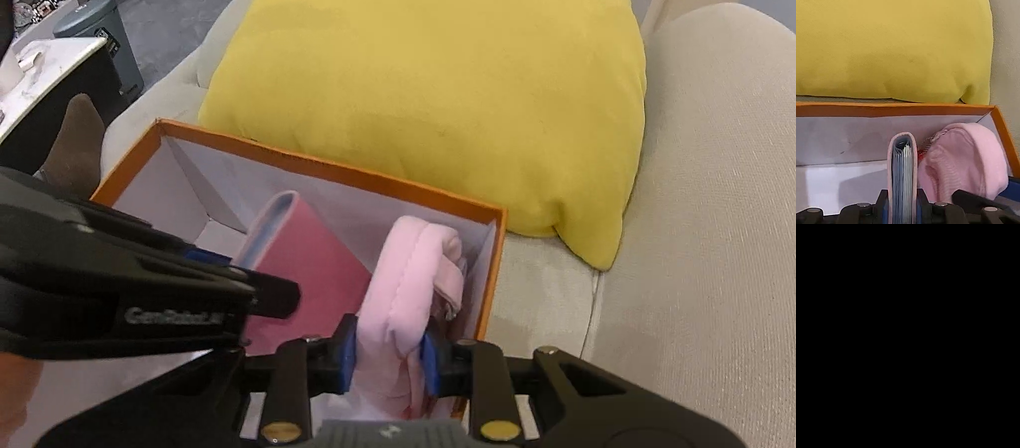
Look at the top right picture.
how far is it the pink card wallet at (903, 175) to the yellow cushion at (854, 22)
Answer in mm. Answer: about 176 millimetres
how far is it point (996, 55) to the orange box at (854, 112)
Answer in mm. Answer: about 340 millimetres
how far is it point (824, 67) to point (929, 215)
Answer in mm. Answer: about 193 millimetres
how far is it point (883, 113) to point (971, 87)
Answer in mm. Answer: about 217 millimetres
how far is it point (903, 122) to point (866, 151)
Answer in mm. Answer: about 57 millimetres
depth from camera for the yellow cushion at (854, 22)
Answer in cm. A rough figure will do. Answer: about 23 centimetres
